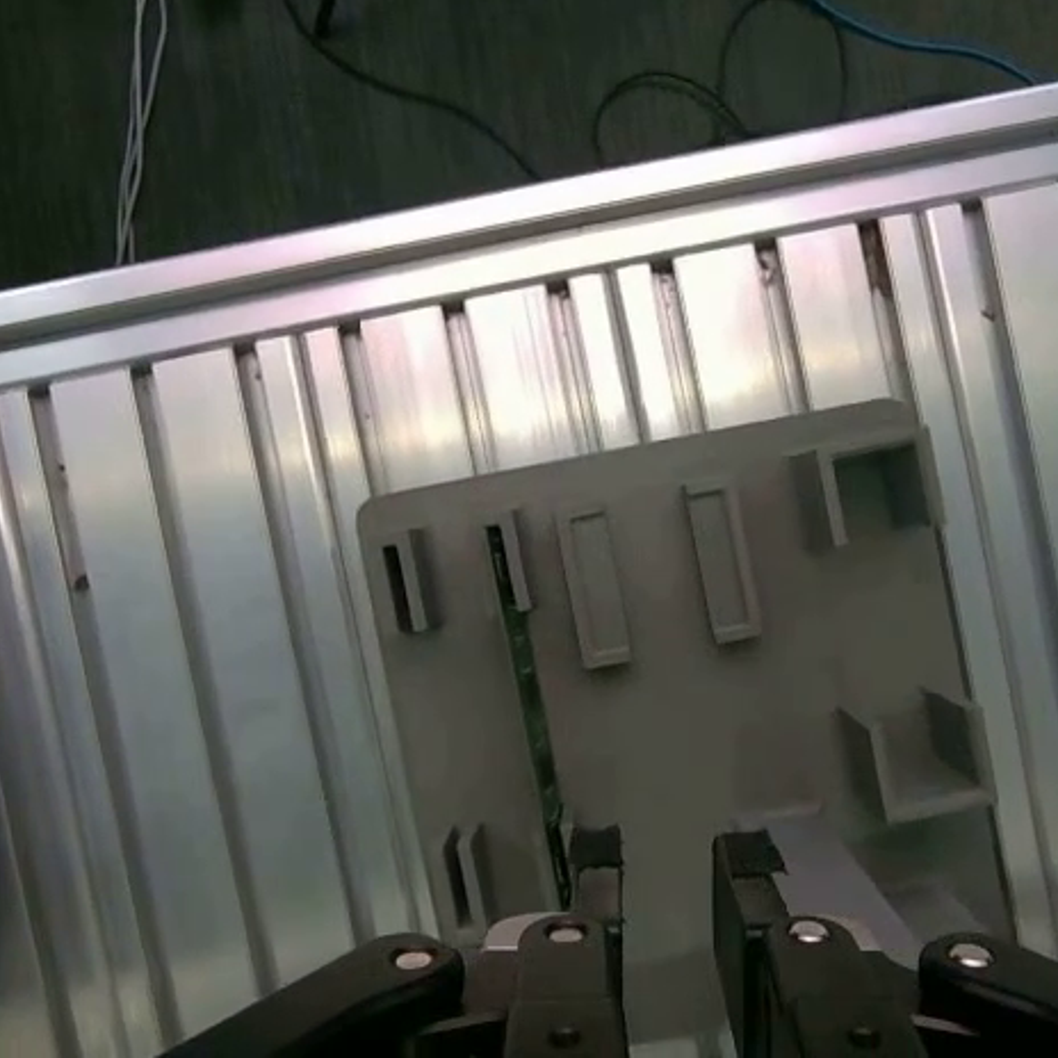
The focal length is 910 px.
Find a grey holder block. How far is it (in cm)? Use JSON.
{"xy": [917, 760], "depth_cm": 32.9}
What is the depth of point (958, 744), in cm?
30.8
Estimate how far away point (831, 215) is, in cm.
33.8
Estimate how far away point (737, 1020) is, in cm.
12.3
